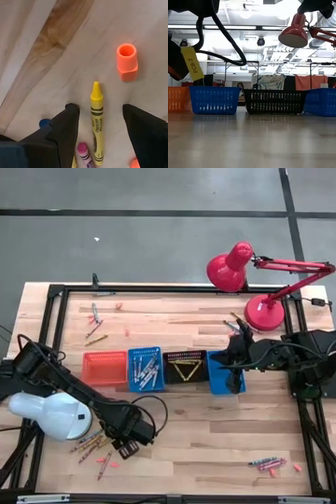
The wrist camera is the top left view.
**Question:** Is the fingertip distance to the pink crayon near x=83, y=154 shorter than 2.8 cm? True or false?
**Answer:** False

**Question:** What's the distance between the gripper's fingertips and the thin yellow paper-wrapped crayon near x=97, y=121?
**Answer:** Approx. 0.5 in

